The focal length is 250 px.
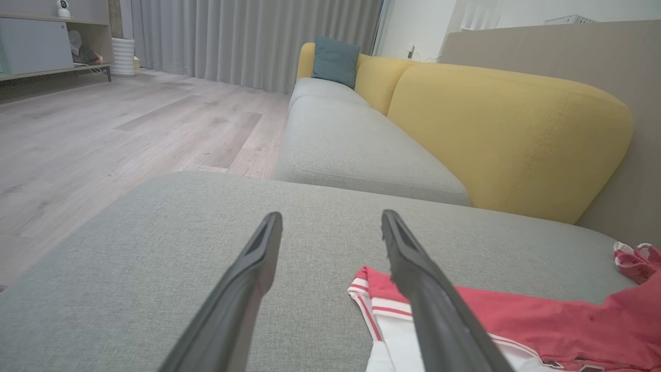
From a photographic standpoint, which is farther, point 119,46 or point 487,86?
point 119,46

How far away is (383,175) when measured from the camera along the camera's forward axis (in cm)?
67.5

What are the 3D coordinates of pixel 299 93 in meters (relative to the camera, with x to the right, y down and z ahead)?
(-0.206, -0.705, 1.708)

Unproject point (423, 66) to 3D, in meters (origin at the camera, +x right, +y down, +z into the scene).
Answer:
(0.492, -0.686, 1.315)

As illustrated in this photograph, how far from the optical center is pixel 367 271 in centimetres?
27.5

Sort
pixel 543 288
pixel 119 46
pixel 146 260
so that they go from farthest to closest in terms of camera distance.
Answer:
pixel 119 46 → pixel 543 288 → pixel 146 260

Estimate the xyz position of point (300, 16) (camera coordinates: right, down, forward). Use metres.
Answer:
(-0.367, -2.261, 3.101)

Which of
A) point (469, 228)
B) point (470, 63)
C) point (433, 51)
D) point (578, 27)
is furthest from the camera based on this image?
point (433, 51)

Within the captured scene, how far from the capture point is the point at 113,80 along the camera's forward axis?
7.733ft

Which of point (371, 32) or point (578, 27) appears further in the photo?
point (371, 32)

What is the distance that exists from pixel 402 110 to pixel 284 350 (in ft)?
4.619

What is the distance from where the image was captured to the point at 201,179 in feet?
1.442

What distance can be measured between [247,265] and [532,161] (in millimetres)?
782

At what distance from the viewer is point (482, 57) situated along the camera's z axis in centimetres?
127.8

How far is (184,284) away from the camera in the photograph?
0.243 meters

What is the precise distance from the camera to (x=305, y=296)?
0.836 feet

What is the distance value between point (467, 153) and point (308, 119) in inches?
23.17

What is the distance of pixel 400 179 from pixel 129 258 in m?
0.593

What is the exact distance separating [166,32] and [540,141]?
400.6cm

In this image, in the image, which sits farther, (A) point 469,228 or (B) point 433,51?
(B) point 433,51

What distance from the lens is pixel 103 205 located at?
85.0 centimetres

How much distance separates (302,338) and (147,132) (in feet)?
5.591

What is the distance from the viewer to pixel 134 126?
4.925 ft
